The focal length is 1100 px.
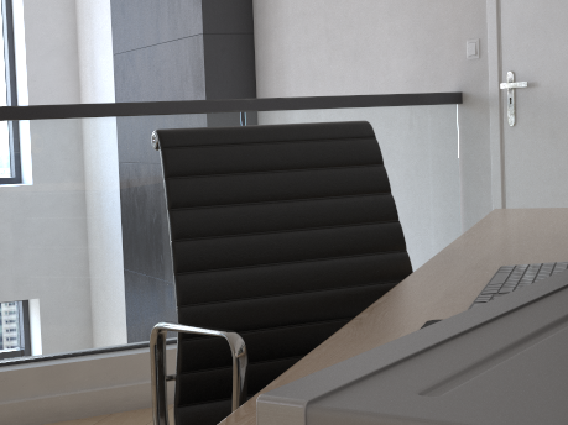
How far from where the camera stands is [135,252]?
13.1 feet

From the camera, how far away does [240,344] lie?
5.28 ft

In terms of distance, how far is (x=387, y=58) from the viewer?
507 centimetres

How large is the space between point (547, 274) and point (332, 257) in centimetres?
55

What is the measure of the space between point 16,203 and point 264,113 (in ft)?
3.35

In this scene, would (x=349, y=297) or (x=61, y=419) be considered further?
(x=61, y=419)

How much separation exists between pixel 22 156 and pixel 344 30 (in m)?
2.13

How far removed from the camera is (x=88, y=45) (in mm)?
8825

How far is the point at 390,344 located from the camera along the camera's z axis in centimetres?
32

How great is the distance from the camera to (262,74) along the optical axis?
20.3ft

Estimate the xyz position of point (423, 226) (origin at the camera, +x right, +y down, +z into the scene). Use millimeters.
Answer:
(576, 58, 4585)

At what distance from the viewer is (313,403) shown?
0.84 feet

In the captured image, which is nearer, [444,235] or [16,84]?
[444,235]

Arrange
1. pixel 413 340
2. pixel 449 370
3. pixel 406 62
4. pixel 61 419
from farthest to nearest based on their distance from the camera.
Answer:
pixel 406 62 → pixel 61 419 → pixel 413 340 → pixel 449 370

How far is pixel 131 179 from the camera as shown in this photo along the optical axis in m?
3.96

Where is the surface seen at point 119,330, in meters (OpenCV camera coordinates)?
(-0.60, 0.43, 3.97)

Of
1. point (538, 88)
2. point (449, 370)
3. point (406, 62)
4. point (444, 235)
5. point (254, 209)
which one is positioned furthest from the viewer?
point (406, 62)

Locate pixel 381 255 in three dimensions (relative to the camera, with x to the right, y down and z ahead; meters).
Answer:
(0.18, 0.08, 2.10)

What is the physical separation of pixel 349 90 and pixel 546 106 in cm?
139

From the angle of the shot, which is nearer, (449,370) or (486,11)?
(449,370)

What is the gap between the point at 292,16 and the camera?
583 cm

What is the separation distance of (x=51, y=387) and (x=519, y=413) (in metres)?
3.67

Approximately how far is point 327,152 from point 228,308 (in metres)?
0.38
